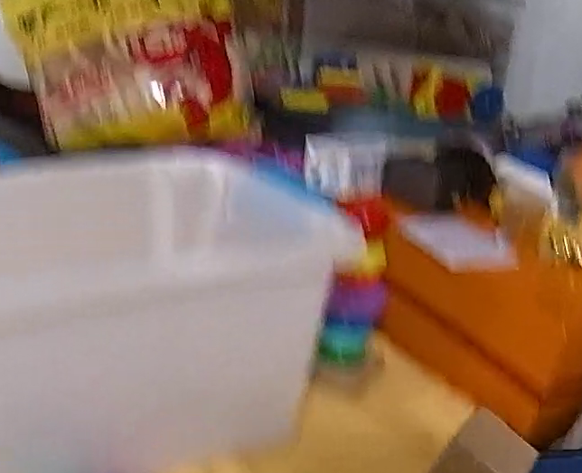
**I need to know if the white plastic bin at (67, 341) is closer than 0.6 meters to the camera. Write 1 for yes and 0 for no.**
1

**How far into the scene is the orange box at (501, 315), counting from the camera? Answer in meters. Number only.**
0.458

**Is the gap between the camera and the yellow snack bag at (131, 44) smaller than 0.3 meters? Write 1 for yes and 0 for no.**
0

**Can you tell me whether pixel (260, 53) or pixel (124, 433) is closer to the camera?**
pixel (124, 433)

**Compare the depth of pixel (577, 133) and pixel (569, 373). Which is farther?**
pixel (577, 133)

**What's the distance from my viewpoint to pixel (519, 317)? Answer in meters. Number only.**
0.444

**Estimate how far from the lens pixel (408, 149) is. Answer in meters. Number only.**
0.638

